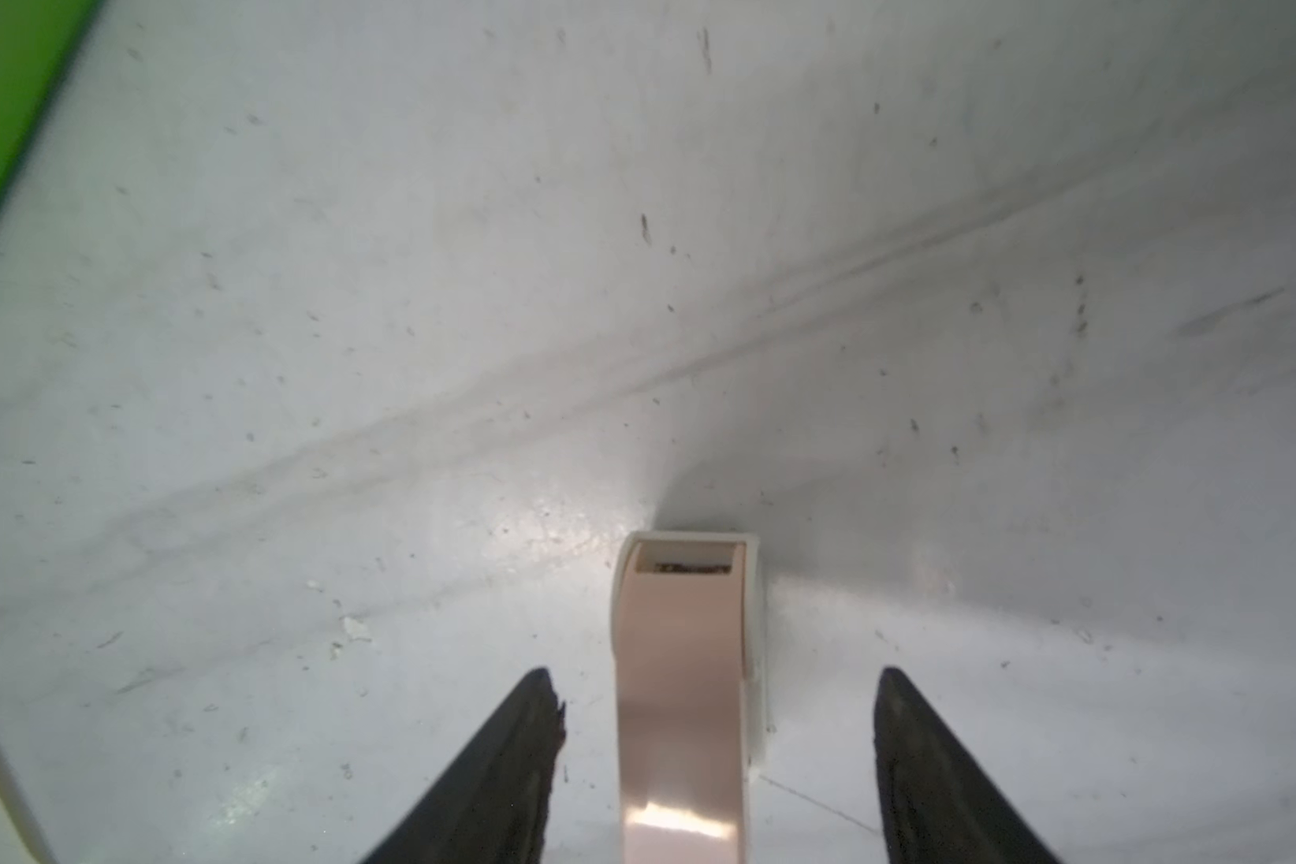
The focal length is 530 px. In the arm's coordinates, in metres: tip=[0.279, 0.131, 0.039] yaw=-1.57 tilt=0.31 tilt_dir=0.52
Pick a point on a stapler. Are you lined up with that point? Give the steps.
Stapler: at (683, 661)
Spot straight below the gripper: (718, 698)
Offset right in the image ~ -0.006 m
Offset up in the image ~ 0.007 m
Image right, in the arm's axes = (cos(yaw), sin(yaw)) = (cos(-1.57), sin(-1.57)) = (0.001, -1.000)
Image up, in the arm's axes = (-sin(yaw), cos(yaw)) = (1.000, 0.001)
Move = offset right * image right + offset up * image up = -0.006 * (0.001, -1.000) + 0.007 * (1.000, 0.001) = (0.007, 0.006) m
Goal = tip + move = (0.279, 0.131) + (0.007, 0.006) = (0.286, 0.137) m
Length of the move = sqrt(0.007**2 + 0.006**2) = 0.009 m
Lined up (within 0.02 m)? 0.009 < 0.02, so yes
